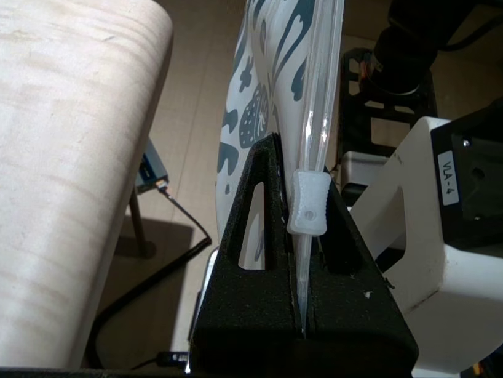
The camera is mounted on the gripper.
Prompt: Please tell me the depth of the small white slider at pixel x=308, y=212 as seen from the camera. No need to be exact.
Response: 9 cm

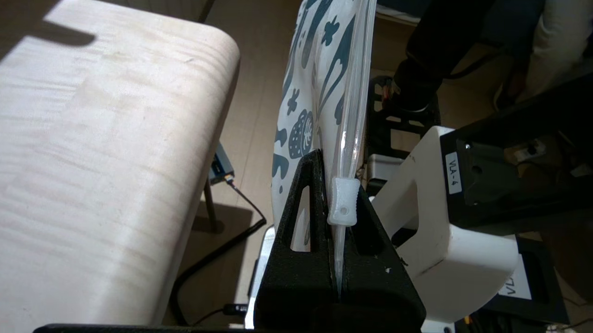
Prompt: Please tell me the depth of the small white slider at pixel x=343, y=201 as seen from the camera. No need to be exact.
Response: 9 cm

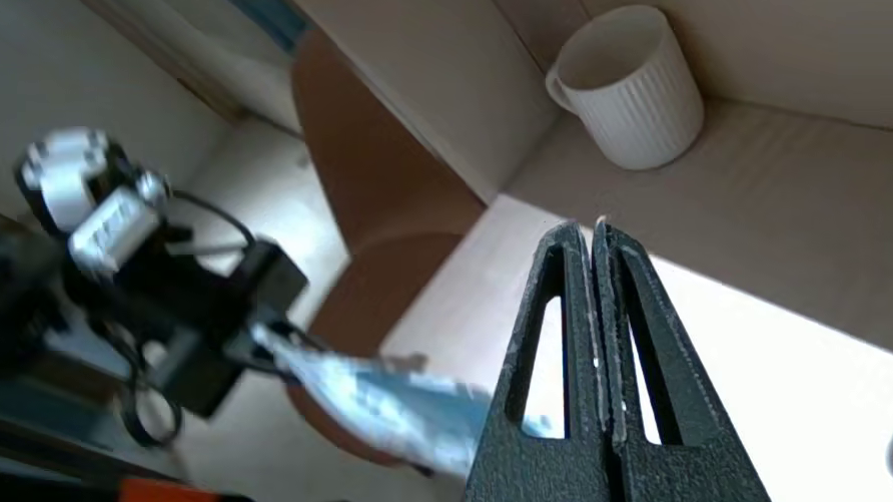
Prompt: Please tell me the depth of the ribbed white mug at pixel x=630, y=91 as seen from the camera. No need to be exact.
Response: 47 cm

